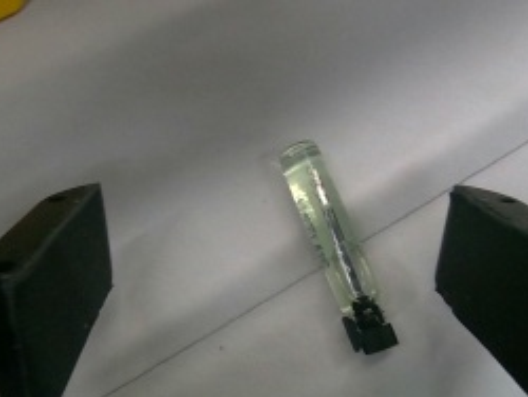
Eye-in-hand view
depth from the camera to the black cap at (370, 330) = 101 millimeters
